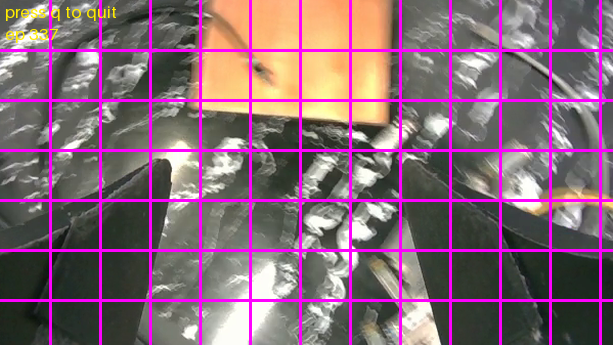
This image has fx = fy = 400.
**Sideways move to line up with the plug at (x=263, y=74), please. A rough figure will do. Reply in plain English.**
28 mm to the left to line up with the plug at (x=263, y=74).

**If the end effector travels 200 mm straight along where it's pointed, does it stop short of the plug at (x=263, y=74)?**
yes

